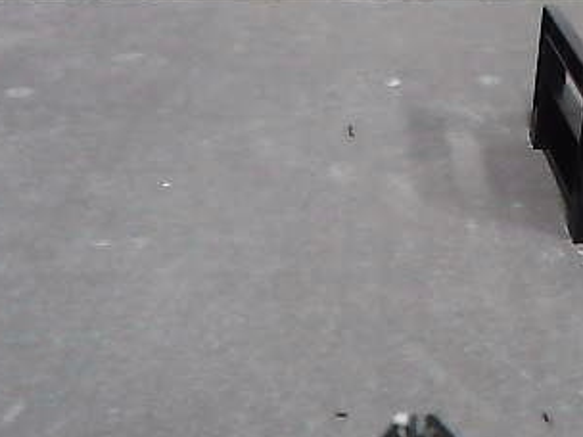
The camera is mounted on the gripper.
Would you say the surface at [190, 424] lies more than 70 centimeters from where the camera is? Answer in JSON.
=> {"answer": false}
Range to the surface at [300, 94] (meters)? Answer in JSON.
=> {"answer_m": 0.562}
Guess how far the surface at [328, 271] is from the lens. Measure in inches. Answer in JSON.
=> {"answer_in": 15.1}
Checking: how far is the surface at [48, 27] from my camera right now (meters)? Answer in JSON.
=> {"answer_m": 0.697}
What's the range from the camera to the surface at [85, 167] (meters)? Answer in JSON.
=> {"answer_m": 0.483}
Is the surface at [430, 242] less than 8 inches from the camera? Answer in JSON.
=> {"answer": false}
